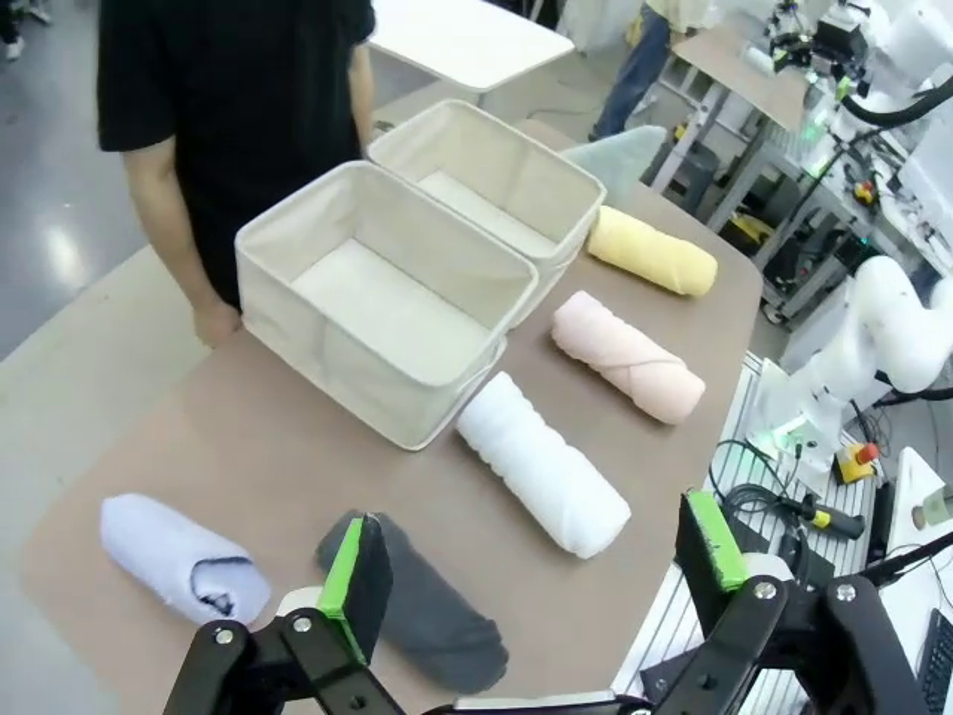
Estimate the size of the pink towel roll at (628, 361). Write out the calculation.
Real span: about 22.3 cm
Edges: (556, 310), (694, 407)
Span in the image = sqrt((694 - 556)^2 + (407 - 310)^2) = 169 px
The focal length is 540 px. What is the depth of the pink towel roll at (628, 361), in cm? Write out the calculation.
Distance = focal length * real span / span in the image = 540 * 22.3 / 169 = 71.3 cm
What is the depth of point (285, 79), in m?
0.583
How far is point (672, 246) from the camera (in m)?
0.812
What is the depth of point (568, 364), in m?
0.723
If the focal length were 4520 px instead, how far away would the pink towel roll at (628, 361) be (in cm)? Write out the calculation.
Distance = focal length * real span / span in the image = 4520 * 22.3 / 169 = 596.4 cm
